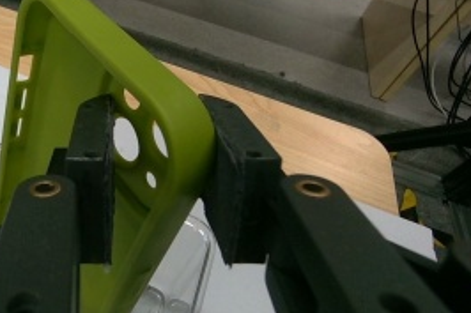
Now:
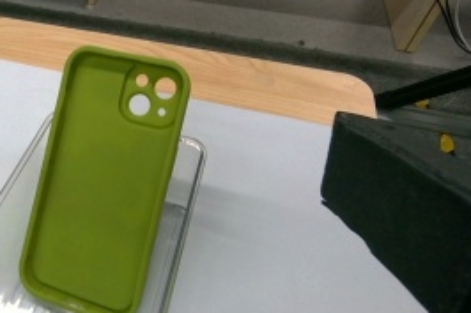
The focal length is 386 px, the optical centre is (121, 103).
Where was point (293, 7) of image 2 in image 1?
[277, 37]
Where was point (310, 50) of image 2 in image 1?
[290, 83]
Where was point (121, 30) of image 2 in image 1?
hidden
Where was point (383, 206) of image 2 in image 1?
on the gripper
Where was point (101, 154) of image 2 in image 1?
hidden
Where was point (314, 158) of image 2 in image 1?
hidden
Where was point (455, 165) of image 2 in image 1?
on the gripper
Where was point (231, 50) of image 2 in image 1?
[211, 70]
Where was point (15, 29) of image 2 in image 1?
out of view
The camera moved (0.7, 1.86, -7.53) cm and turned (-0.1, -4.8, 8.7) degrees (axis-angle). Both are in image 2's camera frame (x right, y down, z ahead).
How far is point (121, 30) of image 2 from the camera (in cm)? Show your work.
Same point in image 1: hidden, so can't triangulate
Depth by eye ≈ 149.9 cm
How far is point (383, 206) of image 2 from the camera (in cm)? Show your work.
Same point in image 1: it moves with the camera, so can't triangulate
Depth by eye ≈ 7.6 cm
